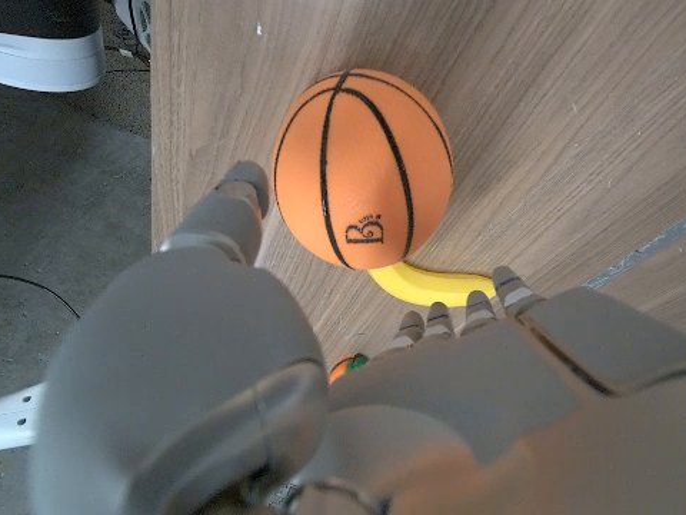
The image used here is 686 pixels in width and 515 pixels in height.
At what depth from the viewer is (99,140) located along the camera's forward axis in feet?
3.96

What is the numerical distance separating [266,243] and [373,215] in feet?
0.70

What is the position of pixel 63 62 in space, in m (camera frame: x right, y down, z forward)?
(-0.343, -0.222, 0.440)

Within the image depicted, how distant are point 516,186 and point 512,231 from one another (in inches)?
1.96

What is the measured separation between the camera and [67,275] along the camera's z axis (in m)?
0.95

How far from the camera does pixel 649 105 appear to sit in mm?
211

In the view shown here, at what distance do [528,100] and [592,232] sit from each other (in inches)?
6.14

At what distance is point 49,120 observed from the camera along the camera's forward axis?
3.838 feet

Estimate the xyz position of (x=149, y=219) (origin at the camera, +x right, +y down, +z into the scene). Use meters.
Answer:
(-0.631, -0.113, 1.127)

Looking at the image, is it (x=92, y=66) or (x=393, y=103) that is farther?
(x=92, y=66)

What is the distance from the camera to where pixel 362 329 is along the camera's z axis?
0.46 meters

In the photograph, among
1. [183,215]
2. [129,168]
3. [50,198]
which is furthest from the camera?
[129,168]

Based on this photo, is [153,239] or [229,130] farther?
[153,239]

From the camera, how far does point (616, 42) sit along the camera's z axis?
0.19 metres

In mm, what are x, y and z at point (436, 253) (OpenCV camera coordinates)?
(103, -3, 336)

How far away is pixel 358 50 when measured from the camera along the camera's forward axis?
21.8cm

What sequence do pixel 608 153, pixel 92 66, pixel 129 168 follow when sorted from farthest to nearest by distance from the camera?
pixel 129 168
pixel 92 66
pixel 608 153

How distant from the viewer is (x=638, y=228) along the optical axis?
0.924 ft

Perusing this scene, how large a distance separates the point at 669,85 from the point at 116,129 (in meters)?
1.52

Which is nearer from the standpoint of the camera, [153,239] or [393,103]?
[393,103]

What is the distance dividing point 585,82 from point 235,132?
26.4 centimetres

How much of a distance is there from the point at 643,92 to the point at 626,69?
0.02 m

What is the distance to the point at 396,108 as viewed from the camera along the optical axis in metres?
0.17
